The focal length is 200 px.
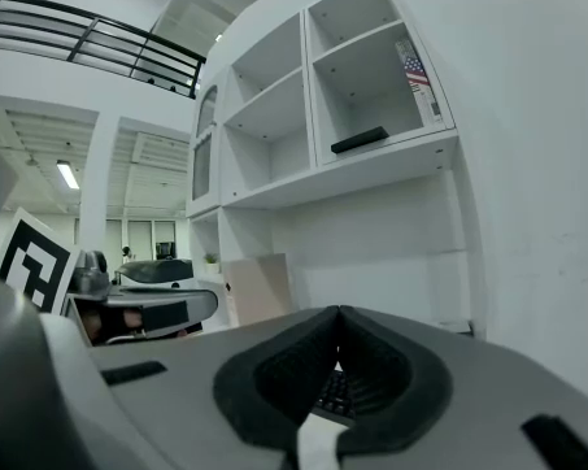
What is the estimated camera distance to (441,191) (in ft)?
1.459

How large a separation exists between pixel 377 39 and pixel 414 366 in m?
0.589

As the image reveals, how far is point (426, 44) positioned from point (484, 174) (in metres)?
0.335

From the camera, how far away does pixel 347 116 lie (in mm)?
539

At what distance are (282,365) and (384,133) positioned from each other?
0.359 meters

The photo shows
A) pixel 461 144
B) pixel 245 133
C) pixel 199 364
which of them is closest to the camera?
pixel 199 364

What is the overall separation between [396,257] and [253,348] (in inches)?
23.21

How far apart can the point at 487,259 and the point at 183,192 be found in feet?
16.609

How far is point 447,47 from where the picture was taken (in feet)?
1.060

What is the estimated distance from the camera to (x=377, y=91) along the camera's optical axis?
0.495 meters

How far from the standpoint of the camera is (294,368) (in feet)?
0.250

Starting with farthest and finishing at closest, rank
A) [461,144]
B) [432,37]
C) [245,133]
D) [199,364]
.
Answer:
[245,133] > [432,37] > [461,144] > [199,364]

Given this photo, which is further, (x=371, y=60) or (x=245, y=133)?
(x=245, y=133)

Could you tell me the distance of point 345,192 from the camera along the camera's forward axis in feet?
2.053

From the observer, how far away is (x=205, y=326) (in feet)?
2.844

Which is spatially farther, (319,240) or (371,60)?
(319,240)

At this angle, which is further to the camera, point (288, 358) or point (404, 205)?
point (404, 205)

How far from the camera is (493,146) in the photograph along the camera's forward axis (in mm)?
292

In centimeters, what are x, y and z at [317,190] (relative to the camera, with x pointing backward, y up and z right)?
(-56.5, 13.2, 6.7)

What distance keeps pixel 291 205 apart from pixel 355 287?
422 millimetres

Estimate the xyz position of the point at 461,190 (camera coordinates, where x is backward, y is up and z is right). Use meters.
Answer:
(-0.327, 0.094, 0.368)

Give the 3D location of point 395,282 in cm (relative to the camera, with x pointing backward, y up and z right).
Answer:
(-56.6, -15.9, 31.5)

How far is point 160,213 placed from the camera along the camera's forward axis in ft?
13.923
